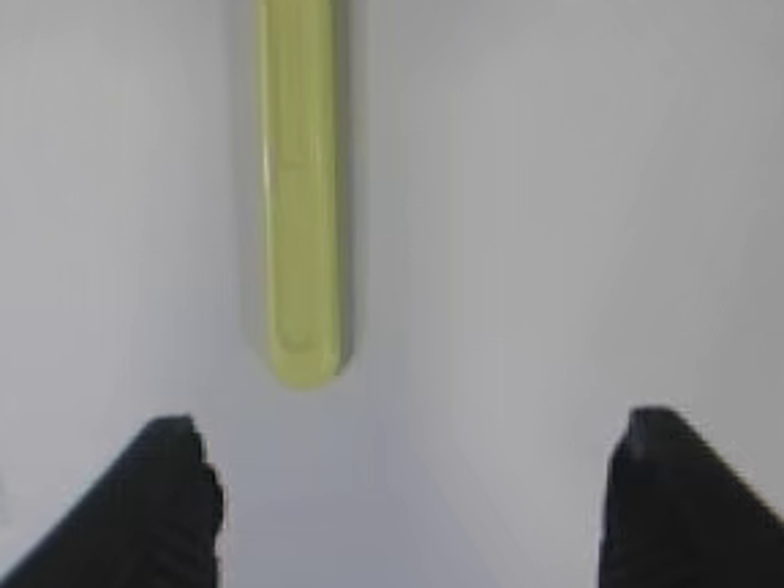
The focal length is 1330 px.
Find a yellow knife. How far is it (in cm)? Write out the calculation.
Pixel: (295, 44)
Edge pixels: (257, 52), (342, 49)
Size in the image = sqrt((342 - 257)^2 + (52 - 49)^2) = 85 px
True size ≈ 1.6 cm
Distance = focal length * true size / size in the image = 1330 * 1.6 / 85 = 25.0 cm
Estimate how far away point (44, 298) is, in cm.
26.7
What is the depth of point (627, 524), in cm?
10.8
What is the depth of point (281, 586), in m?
0.27
